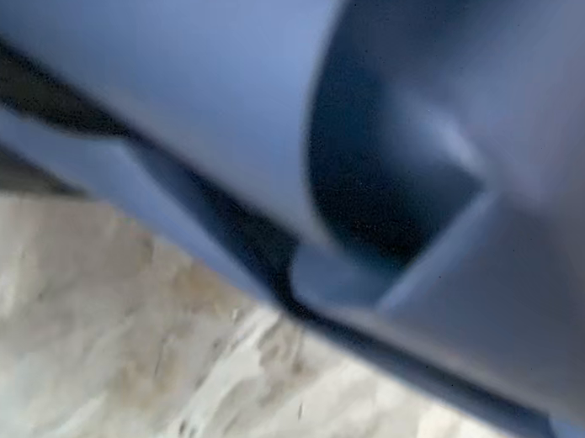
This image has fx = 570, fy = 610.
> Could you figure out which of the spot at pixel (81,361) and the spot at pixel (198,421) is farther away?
Given the spot at pixel (81,361) and the spot at pixel (198,421), the farther one from the lens is the spot at pixel (81,361).
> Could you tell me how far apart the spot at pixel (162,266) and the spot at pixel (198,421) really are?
The spot at pixel (162,266) and the spot at pixel (198,421) sit about 0.042 m from each other.
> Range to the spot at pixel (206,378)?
As far as I can tell, the spot at pixel (206,378) is 0.146 m from the camera.
